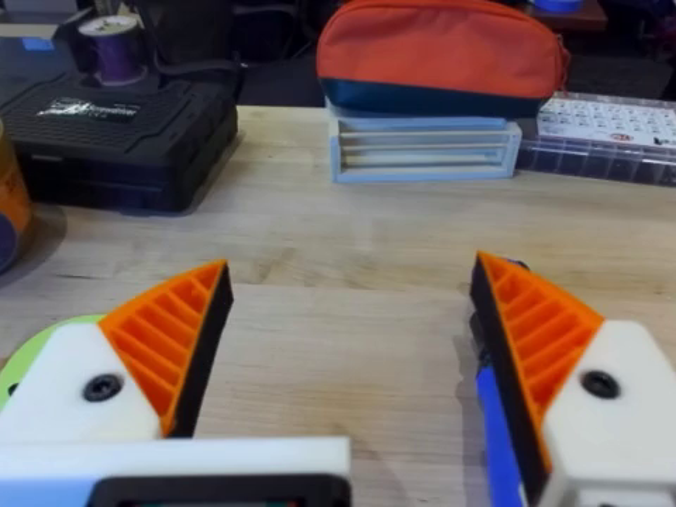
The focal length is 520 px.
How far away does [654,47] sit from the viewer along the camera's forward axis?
126.61 inches

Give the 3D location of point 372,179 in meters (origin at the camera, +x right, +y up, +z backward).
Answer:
(0.034, 0.074, -0.511)

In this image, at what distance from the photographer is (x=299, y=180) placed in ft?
1.690

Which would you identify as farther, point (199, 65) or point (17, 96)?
point (199, 65)

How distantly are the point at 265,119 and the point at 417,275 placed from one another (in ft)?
1.021

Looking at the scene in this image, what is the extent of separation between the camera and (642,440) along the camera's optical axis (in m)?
0.102

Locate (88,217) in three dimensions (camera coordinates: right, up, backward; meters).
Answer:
(-0.228, 0.033, -0.472)

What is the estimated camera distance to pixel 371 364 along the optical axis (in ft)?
1.142

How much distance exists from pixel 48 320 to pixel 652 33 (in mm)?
3861

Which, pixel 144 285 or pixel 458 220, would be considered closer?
pixel 144 285

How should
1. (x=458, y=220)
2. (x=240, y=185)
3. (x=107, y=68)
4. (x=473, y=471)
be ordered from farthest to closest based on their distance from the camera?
(x=107, y=68) → (x=240, y=185) → (x=458, y=220) → (x=473, y=471)

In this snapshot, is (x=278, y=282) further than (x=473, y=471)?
Yes

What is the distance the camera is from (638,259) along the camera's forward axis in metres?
0.425

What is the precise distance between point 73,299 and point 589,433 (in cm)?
38.5

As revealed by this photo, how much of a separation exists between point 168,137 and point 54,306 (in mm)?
172

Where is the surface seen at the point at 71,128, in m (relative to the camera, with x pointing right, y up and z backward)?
(-0.242, 0.114, -0.469)

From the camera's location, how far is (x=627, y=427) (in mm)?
105

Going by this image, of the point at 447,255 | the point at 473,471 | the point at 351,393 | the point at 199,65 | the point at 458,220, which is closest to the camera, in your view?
the point at 473,471

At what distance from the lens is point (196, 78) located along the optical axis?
1.442 m

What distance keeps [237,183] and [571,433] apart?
448 mm

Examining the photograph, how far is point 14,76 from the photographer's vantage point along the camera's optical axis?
9.935ft

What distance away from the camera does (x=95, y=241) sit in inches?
17.56

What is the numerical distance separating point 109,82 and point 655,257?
319.8 cm
